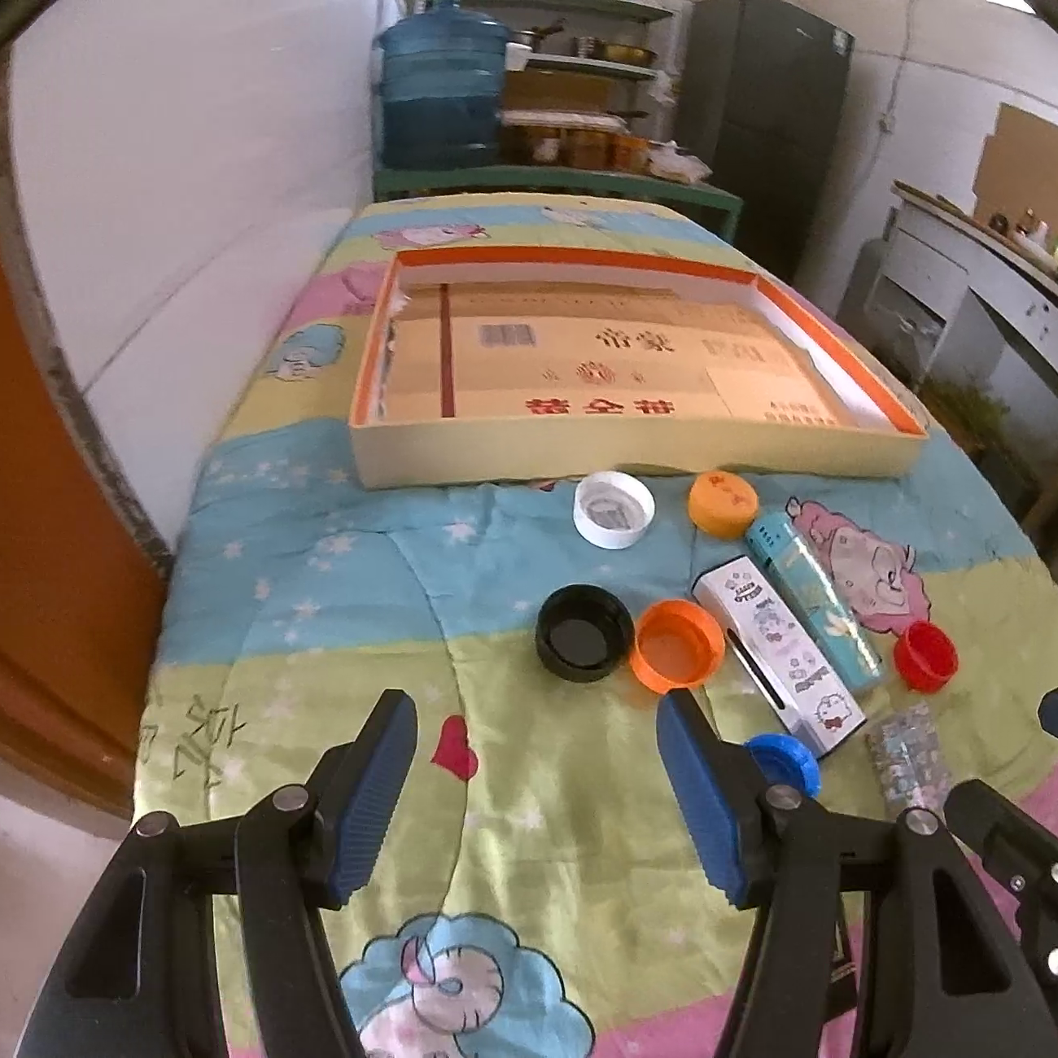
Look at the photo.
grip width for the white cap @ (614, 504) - 1.2 inches
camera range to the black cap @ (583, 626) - 6.2 inches
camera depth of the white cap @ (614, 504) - 7.6 inches
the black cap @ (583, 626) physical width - 1.2 inches
